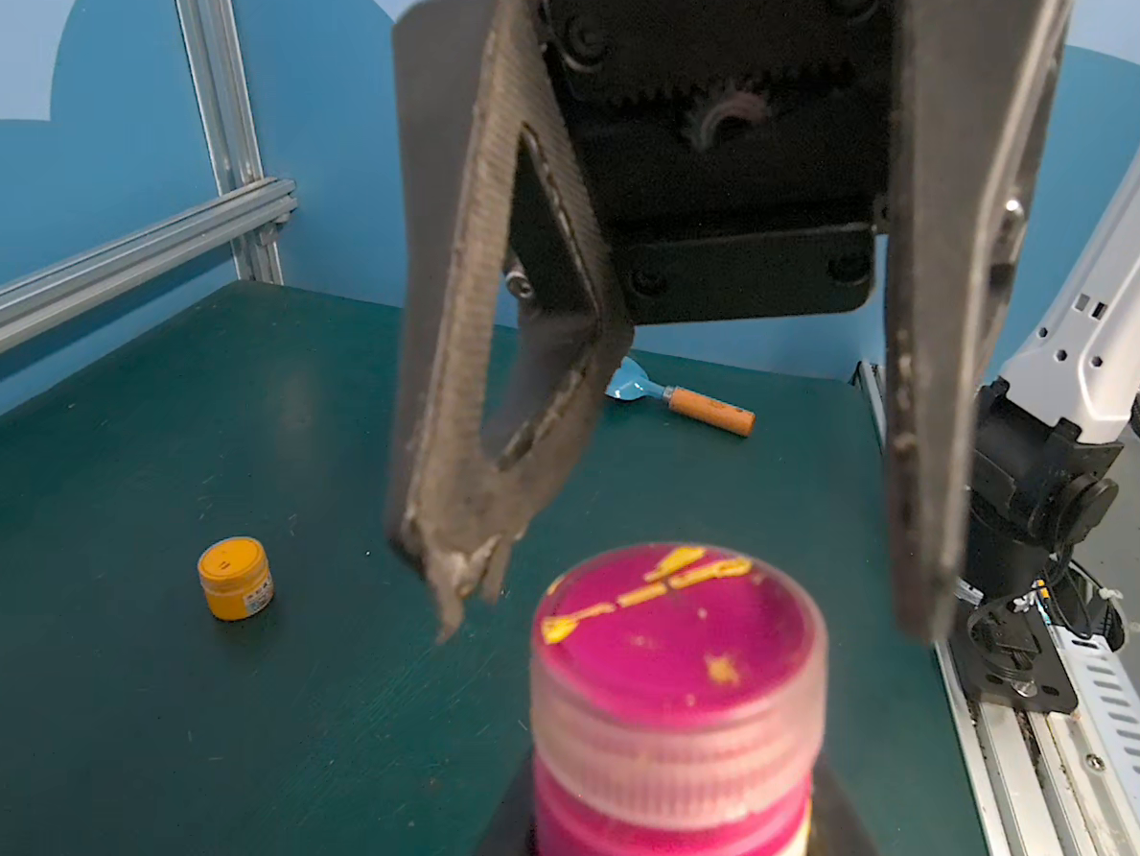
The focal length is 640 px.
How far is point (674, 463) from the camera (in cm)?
54.4
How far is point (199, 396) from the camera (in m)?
0.53
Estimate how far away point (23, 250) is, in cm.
49.7
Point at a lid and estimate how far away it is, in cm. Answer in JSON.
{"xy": [230, 560], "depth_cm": 36.9}
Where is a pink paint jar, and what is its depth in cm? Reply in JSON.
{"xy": [678, 673], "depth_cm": 6.5}
